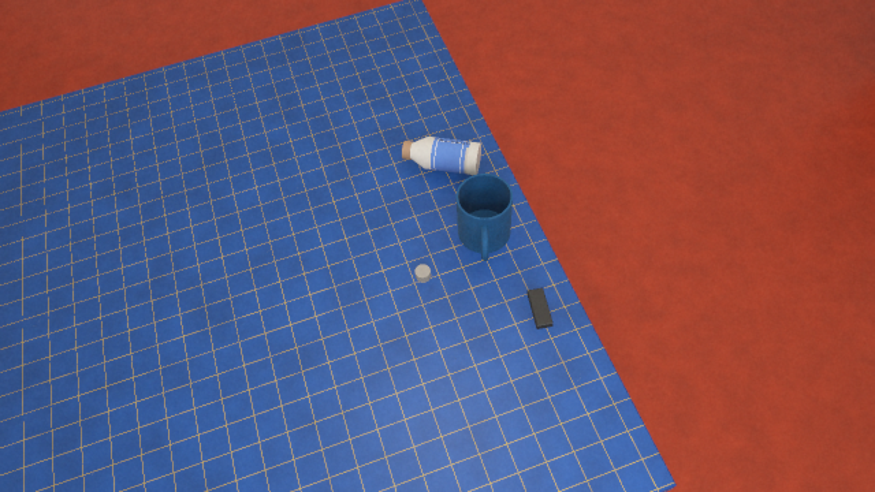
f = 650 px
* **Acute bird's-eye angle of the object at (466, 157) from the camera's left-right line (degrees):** 12
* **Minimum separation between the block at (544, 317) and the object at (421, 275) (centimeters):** 14.4
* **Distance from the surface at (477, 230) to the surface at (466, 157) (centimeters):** 14.9
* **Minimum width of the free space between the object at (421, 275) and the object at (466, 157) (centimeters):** 17.4
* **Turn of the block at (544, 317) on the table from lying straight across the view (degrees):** 80
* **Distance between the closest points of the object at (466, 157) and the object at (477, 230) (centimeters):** 5.6
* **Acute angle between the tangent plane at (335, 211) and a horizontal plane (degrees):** 0
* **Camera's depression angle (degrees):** 58
